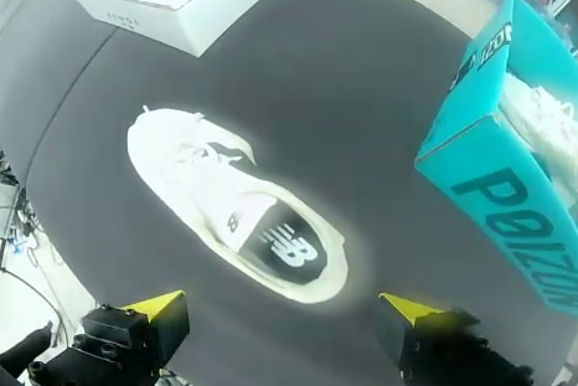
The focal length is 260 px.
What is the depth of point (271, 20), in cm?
32.7
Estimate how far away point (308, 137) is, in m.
0.30
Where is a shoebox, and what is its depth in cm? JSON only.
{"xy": [469, 159], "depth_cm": 19.9}
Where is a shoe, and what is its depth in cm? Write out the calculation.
Position in the image: (201, 169)
Edges: (202, 241), (263, 179)
Size in the image = √((263 - 202)² + (241 - 179)²) = 87 px
Actual size ≈ 7.2 cm
Distance = focal length · actual size / size in the image = 260 · 7.2 / 87 = 21.5 cm
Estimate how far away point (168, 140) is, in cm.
24.3
